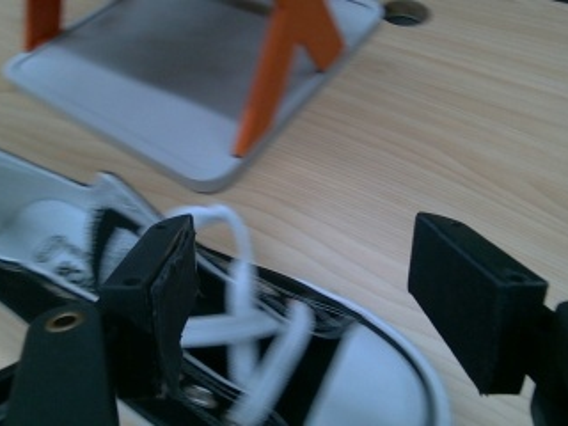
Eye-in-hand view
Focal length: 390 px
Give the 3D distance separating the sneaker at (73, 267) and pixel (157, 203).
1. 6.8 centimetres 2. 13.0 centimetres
1.
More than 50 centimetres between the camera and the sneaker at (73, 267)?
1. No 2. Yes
1.
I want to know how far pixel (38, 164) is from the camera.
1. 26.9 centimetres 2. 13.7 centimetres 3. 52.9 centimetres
1.
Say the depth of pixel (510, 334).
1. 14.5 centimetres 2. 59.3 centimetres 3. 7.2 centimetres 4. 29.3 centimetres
3.
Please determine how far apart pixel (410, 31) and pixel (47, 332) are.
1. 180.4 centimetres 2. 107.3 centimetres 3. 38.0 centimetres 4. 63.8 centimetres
3.
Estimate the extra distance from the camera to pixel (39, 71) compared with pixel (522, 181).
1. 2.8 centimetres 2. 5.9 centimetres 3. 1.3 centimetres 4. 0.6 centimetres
2.
